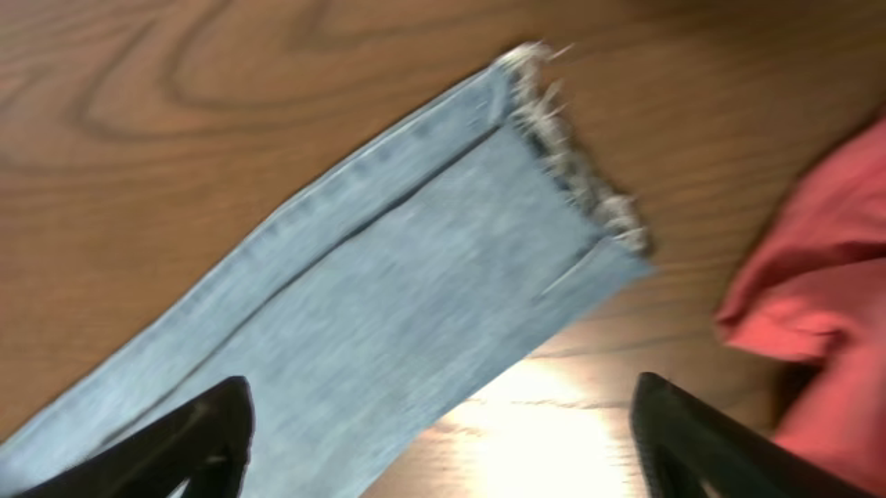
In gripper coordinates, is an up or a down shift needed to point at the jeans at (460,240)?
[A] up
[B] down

B

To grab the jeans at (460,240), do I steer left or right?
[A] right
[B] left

A

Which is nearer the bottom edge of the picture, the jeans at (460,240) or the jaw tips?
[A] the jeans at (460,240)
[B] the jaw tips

B

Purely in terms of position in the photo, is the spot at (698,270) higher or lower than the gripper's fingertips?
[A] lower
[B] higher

B

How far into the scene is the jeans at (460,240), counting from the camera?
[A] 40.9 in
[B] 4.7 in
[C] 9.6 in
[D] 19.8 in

C

